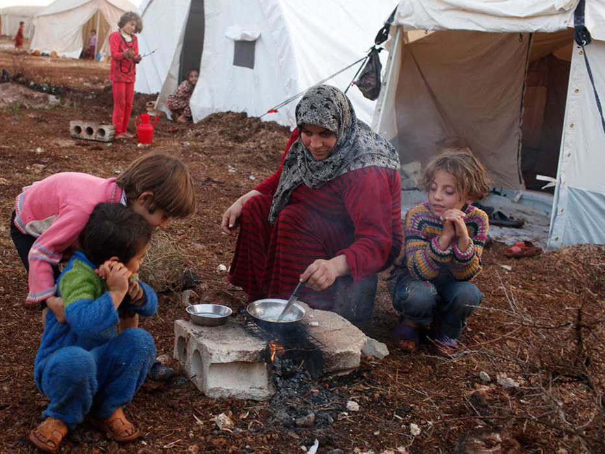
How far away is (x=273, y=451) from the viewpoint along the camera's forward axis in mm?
2258

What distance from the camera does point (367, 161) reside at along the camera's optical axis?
3.15 metres

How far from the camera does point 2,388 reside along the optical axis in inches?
96.7

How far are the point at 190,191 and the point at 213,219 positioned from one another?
115 inches

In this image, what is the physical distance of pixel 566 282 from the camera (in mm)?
4658

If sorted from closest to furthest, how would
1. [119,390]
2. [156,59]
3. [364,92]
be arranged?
[119,390], [364,92], [156,59]

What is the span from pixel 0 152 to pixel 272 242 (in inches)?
188

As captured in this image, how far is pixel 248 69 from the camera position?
32.6ft

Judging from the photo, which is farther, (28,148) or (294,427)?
(28,148)

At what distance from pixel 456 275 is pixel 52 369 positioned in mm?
1976

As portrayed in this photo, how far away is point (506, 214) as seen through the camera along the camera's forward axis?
23.7 feet

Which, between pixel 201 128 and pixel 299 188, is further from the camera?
pixel 201 128

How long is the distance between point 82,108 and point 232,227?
868 cm

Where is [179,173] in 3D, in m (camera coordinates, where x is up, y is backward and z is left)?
(0.21, -2.39, 0.48)

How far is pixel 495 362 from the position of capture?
3.02m

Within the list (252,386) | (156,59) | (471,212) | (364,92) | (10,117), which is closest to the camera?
(252,386)

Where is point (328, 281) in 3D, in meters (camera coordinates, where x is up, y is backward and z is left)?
(-0.25, -2.76, -0.12)

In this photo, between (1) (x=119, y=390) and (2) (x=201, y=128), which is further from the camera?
(2) (x=201, y=128)

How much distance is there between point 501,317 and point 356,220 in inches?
53.7

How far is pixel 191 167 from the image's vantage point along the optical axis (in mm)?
7372

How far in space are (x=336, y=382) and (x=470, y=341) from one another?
1.03 m

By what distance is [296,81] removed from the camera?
8.94 meters

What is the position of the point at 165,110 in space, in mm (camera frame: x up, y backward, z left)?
(2209, -11510, 2610)
